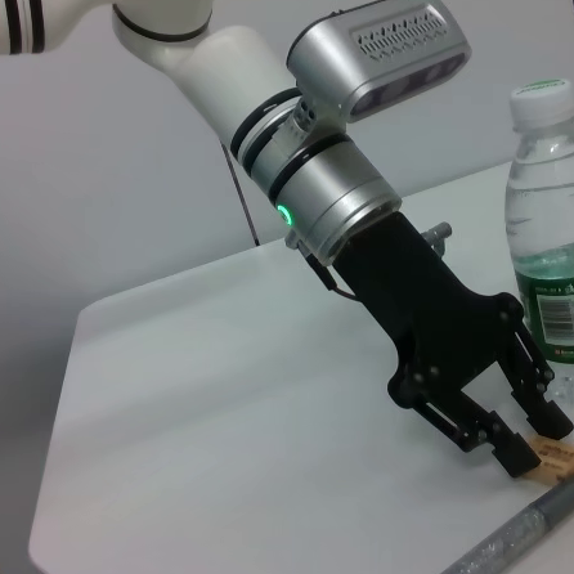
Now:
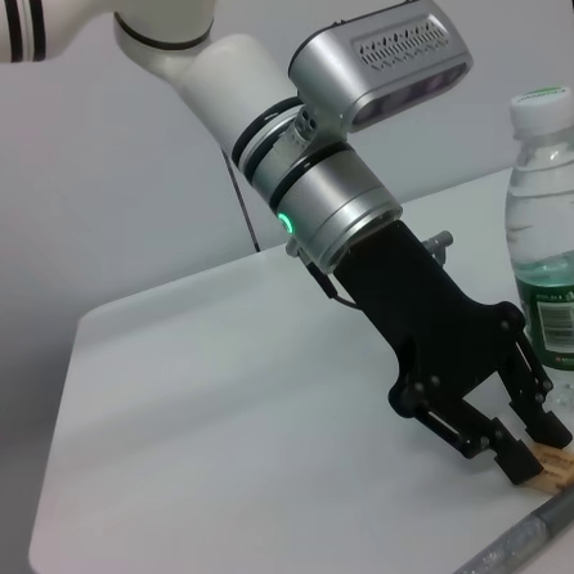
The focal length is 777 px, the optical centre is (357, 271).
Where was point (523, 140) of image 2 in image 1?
[522, 133]
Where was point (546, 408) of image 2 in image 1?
[547, 398]
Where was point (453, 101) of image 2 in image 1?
[453, 94]
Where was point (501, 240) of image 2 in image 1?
[501, 233]
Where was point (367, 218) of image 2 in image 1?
[366, 209]
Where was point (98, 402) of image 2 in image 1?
[97, 395]
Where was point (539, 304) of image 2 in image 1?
[539, 297]
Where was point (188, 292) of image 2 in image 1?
[187, 286]
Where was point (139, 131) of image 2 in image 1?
[138, 125]
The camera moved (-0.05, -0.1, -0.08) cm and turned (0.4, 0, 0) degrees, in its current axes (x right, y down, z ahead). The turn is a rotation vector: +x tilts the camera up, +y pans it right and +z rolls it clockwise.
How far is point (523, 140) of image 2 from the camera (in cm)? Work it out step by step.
In image 1: (522, 133)
Lens distortion: small
Without the rotation = (522, 133) rotated by (-0.4, 0, 0) degrees = (522, 139)
Disparity in x = 522 - 523 = -1 px, too small to triangulate
Estimated depth: about 40.6 cm
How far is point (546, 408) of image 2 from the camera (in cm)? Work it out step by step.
In image 1: (547, 398)
Lens distortion: small
Without the rotation = (547, 398) rotated by (-0.4, 0, 0) degrees = (547, 404)
Disparity in y = 404 - 408 = -4 px, too small to triangulate
Estimated depth: about 45.8 cm
